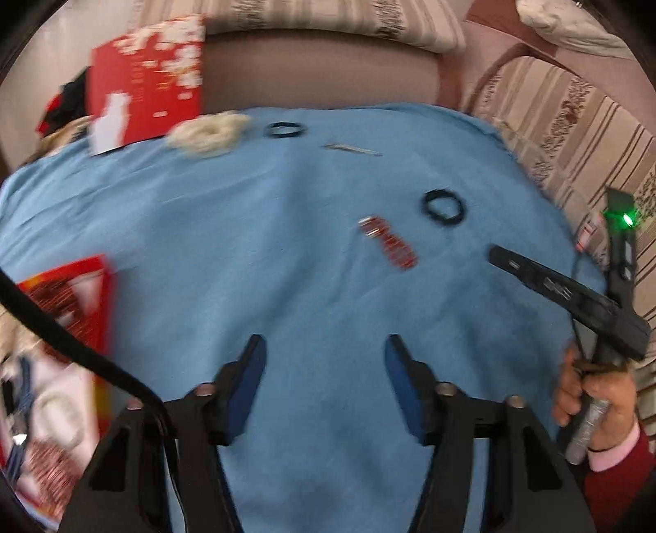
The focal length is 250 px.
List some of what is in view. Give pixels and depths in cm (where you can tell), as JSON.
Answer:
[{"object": "black ring-shaped bracelet", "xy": [443, 207]}, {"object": "red beaded bracelet", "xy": [389, 242]}, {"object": "thin silver chain", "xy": [352, 149]}, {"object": "blue cloth", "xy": [246, 246], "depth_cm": 22.2}, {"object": "white pearl bracelet", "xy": [207, 133]}, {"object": "red box lid", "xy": [147, 82]}]

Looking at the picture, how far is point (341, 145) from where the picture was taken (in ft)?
1.114

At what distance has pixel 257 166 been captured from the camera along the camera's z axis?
283 mm

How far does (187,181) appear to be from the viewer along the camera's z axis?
0.259 metres

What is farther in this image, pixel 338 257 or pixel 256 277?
pixel 338 257

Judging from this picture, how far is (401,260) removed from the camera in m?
0.239

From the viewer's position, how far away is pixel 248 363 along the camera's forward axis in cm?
8.8

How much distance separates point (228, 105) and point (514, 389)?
0.636 m

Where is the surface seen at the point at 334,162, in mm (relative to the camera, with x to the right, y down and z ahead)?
(11, -149, 312)

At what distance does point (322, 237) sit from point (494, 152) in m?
0.488

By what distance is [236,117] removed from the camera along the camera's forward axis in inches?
11.90

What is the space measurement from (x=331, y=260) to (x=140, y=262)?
18.9cm

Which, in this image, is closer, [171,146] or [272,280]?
[272,280]

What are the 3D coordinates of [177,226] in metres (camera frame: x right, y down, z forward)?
(-0.153, -0.049, 0.223)

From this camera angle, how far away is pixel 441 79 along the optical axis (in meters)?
0.442

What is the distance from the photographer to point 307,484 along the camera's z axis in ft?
0.410

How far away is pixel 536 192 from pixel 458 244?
318 mm

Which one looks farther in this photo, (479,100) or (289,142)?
(479,100)
